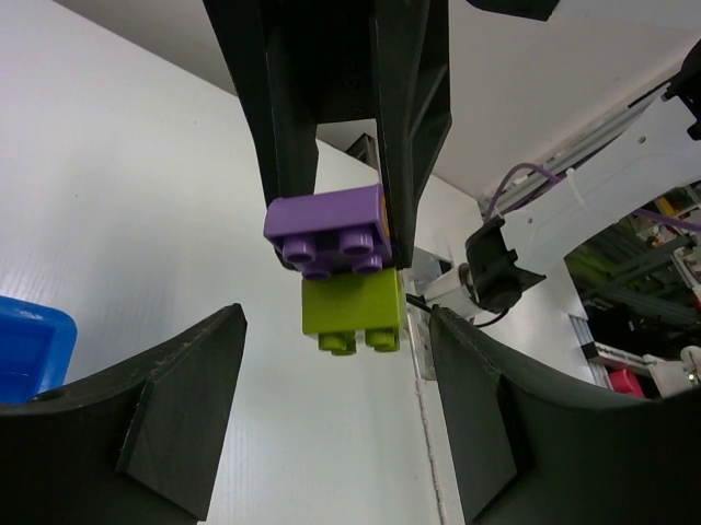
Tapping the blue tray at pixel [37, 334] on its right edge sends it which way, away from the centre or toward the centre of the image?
away from the centre
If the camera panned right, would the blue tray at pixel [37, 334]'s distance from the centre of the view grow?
yes
